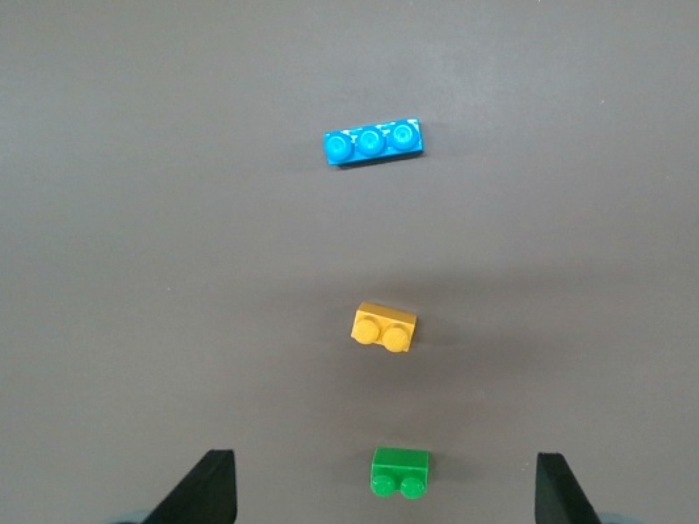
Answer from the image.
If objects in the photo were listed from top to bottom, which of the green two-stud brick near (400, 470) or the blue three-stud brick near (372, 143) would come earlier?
The blue three-stud brick
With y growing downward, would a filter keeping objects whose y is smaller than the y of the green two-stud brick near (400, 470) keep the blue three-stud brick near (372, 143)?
Yes
